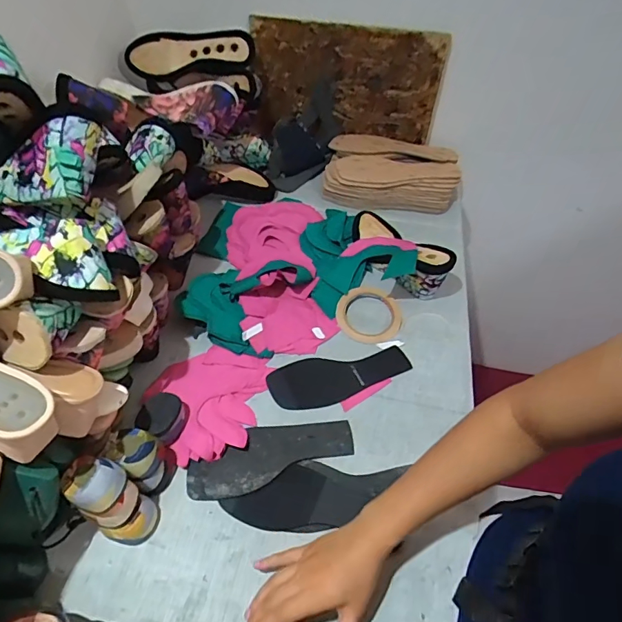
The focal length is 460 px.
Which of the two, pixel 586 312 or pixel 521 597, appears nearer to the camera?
pixel 521 597

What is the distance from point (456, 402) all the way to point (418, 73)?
25.26 inches

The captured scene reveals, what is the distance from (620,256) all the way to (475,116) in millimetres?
538

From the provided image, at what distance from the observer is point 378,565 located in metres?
0.432

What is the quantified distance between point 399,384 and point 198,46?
0.721 metres

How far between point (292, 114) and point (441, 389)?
677mm

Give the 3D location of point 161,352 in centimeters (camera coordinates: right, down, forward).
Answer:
(-22.1, 6.1, 67.7)

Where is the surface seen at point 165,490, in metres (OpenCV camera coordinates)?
(-0.176, 0.218, 0.554)

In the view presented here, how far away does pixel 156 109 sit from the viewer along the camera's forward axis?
79.4 centimetres

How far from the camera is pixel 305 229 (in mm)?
826

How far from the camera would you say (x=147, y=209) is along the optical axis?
62.6 cm

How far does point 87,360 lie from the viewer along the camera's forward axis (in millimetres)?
495

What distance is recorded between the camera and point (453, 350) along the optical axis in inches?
27.01

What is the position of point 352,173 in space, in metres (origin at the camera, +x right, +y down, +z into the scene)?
(0.080, -0.265, 0.881)

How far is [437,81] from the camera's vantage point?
0.897 meters

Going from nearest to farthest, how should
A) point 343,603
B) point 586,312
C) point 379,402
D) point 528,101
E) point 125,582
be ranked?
point 343,603, point 125,582, point 379,402, point 528,101, point 586,312

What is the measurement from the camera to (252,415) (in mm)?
614

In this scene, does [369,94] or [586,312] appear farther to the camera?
[586,312]

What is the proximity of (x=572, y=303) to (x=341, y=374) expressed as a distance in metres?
0.911

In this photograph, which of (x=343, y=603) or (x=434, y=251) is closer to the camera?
(x=343, y=603)

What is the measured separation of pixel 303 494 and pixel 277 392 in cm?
14.3

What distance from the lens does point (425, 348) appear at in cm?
68.7

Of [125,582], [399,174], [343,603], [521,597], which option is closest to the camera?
[521,597]
